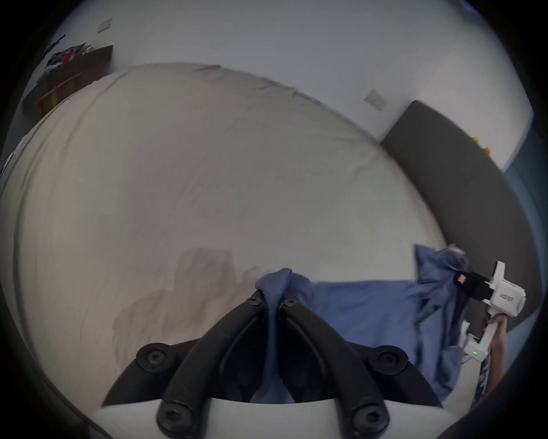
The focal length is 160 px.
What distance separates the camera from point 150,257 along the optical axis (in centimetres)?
11.5

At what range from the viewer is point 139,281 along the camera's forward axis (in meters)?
0.10

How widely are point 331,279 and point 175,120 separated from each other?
0.36 metres

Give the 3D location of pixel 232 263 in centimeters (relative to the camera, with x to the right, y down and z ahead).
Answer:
(-3.9, 4.1, 14.6)

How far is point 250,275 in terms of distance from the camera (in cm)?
14.7

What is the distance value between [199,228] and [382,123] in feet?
4.61

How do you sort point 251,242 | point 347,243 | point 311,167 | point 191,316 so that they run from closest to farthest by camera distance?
point 191,316 < point 251,242 < point 347,243 < point 311,167

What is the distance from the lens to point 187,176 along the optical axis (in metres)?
0.17

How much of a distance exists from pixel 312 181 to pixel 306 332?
0.24m

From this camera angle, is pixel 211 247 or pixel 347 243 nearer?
pixel 211 247

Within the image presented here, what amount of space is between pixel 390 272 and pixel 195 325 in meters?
0.30

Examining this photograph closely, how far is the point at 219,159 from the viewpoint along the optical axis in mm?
209

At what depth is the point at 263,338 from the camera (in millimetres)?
80

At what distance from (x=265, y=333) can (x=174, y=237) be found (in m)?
0.11

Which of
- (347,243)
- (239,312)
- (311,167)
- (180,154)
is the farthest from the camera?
(311,167)

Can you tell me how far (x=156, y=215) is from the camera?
0.14 metres

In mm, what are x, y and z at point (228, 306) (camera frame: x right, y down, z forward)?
(-39, 74, 124)

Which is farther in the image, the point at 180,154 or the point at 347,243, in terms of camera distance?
the point at 347,243

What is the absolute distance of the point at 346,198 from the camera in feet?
0.94

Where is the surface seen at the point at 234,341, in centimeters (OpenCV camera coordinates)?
(-1.7, 5.2, 5.6)

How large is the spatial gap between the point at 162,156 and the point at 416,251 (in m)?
0.57

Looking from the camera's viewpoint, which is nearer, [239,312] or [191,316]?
[239,312]

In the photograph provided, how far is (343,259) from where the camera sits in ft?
0.67
